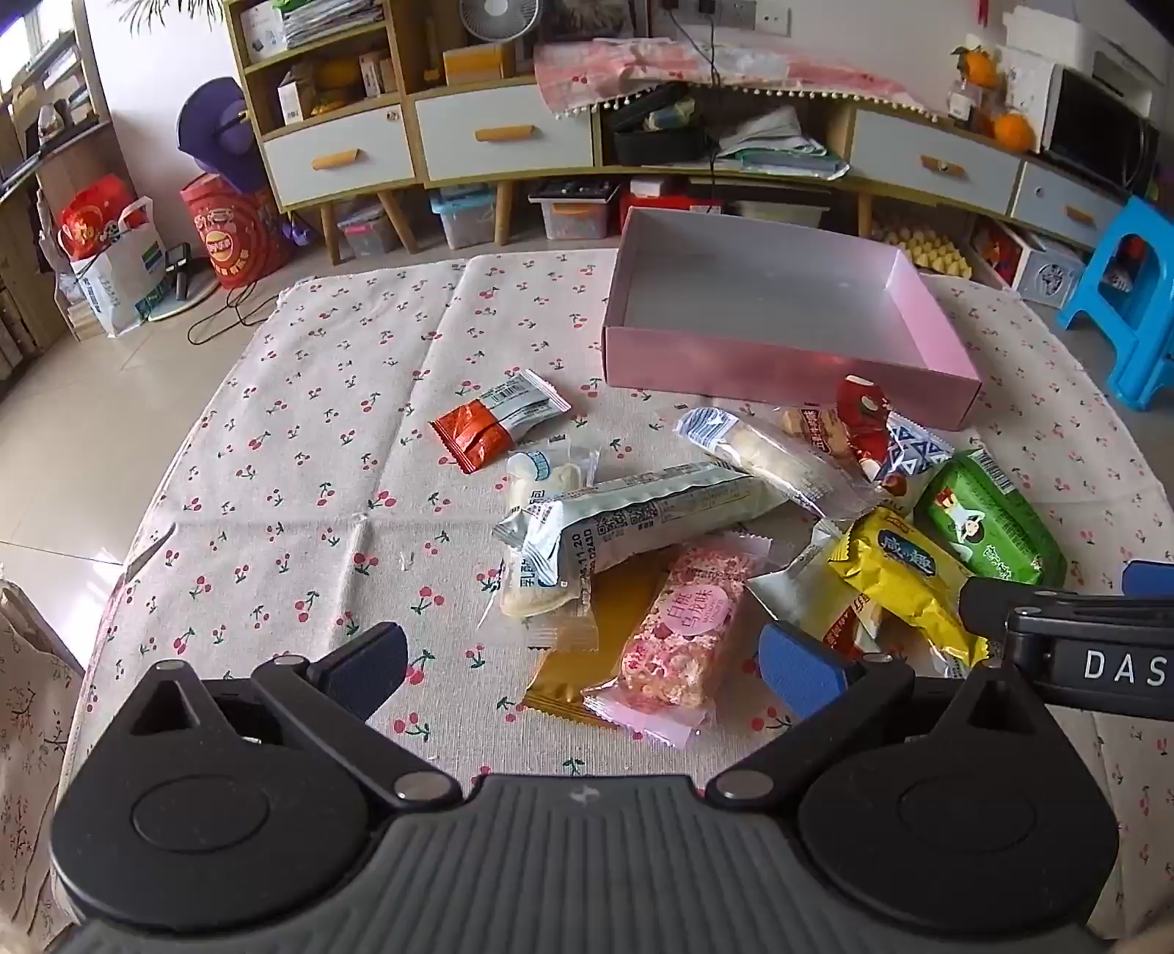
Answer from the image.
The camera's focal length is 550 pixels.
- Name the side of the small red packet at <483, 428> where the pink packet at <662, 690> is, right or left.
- right
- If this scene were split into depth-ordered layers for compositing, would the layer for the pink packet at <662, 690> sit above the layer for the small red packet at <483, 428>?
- yes
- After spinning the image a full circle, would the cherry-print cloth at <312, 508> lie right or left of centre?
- left
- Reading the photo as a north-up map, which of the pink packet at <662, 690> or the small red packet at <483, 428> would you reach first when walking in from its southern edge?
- the pink packet
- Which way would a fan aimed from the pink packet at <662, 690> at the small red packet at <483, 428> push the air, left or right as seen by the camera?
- left
